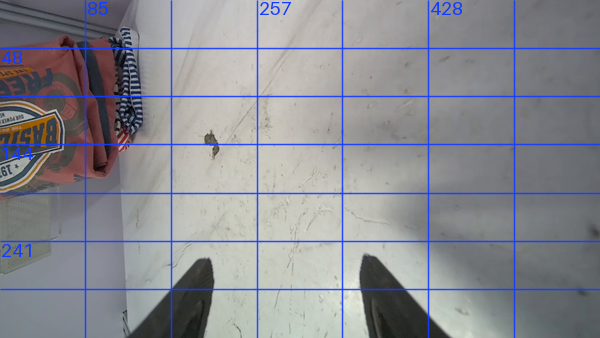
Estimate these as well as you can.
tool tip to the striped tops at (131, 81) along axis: 35.3 cm
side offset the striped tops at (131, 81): left by 27.1 cm
